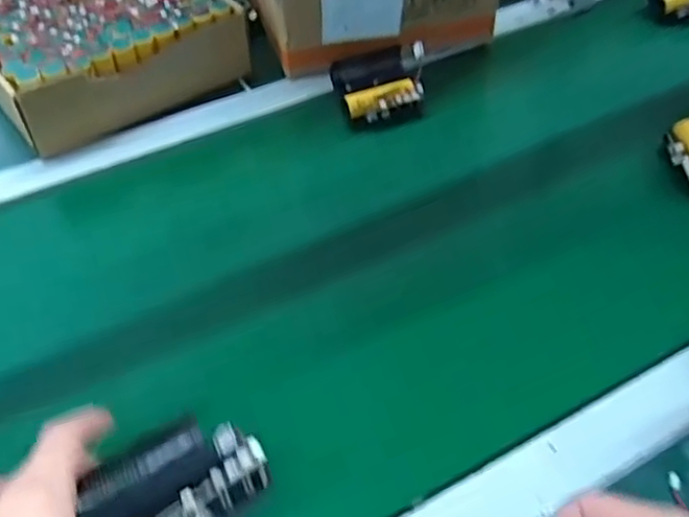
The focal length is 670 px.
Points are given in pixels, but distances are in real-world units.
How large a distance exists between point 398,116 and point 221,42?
0.641 feet

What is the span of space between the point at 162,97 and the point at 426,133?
0.365 metres

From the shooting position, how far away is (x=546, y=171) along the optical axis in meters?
0.899

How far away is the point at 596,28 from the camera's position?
31.97 inches

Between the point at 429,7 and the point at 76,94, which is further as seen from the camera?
the point at 429,7

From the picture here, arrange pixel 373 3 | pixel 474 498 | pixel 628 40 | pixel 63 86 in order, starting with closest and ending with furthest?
1. pixel 474 498
2. pixel 63 86
3. pixel 373 3
4. pixel 628 40

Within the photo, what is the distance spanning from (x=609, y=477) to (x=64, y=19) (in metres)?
0.622

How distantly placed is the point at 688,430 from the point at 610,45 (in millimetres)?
551

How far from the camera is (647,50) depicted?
82.0 cm

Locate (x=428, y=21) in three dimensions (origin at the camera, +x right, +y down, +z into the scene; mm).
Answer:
(88, -250, 699)

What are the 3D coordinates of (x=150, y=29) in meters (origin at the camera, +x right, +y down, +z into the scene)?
(-0.189, -0.223, 0.644)

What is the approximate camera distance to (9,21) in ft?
2.144

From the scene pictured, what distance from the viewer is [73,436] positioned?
11.52 inches

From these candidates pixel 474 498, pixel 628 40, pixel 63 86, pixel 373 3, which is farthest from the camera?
pixel 628 40

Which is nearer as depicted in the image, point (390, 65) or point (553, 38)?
point (390, 65)

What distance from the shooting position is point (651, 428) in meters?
0.429

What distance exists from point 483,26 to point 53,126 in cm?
46.0

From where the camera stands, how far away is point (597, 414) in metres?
0.438

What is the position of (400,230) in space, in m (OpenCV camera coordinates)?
(0.080, -0.041, 0.970)

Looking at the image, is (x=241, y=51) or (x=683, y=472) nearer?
(x=683, y=472)

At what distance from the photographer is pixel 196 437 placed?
1.218 ft

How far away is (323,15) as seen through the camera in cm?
66.6

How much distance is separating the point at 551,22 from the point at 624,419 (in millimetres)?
543
